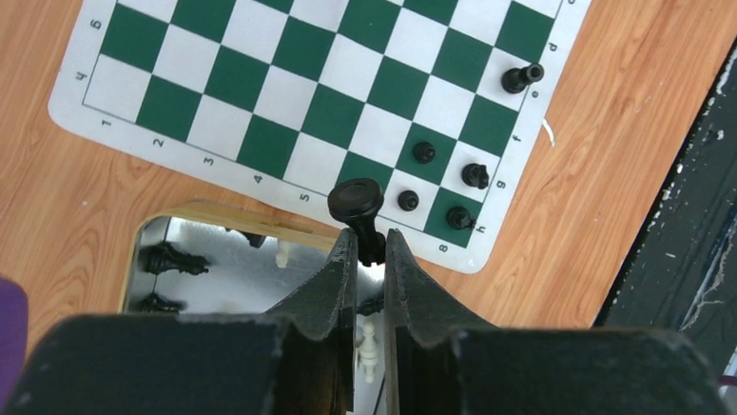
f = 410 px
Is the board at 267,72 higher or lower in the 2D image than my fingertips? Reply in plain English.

The board at 267,72 is higher in the 2D image.

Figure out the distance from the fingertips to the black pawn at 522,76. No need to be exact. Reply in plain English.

19 cm, roughly.

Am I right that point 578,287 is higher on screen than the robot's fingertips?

No.

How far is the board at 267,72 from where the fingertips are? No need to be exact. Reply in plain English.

That's about 19 cm.

